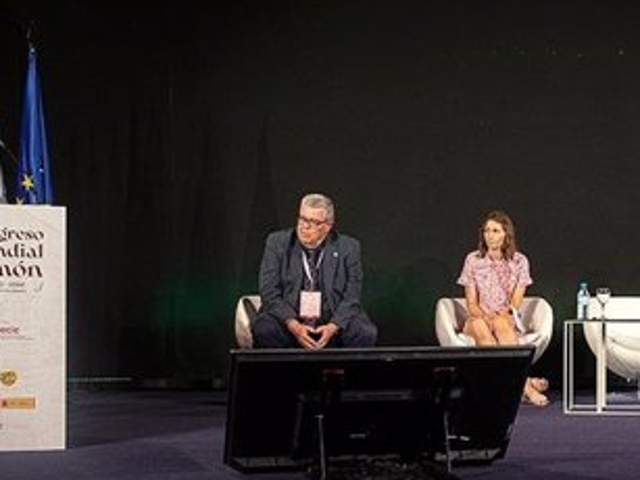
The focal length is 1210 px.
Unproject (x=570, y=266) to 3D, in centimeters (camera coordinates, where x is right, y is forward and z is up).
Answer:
(158, 759, -16)

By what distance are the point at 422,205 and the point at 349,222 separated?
18.8 inches

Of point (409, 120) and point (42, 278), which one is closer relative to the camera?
point (42, 278)

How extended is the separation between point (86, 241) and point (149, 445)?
325 centimetres

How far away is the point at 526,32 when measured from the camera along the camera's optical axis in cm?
767

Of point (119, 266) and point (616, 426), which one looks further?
point (119, 266)

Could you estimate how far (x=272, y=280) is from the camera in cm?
621

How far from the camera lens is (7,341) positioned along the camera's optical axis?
4601 millimetres

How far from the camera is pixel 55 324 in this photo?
15.2 ft

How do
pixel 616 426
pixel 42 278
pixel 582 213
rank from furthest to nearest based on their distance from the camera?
1. pixel 582 213
2. pixel 616 426
3. pixel 42 278

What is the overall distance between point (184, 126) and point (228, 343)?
1.41 metres

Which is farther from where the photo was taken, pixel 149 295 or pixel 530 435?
pixel 149 295

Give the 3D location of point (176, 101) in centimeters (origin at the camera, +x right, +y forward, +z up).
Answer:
(-90, 796, 88)

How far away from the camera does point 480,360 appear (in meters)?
3.74

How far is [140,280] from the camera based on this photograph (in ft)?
26.2

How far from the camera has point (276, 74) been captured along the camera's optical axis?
7.89m

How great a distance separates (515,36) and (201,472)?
443 centimetres

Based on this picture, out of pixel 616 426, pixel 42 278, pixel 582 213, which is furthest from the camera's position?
pixel 582 213

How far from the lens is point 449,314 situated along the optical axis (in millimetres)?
6815

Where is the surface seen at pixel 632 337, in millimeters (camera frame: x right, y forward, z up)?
(1802, 6856, -558)

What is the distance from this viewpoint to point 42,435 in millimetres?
4673

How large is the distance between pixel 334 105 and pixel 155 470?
406cm

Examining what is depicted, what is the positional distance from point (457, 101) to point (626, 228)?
1.35m
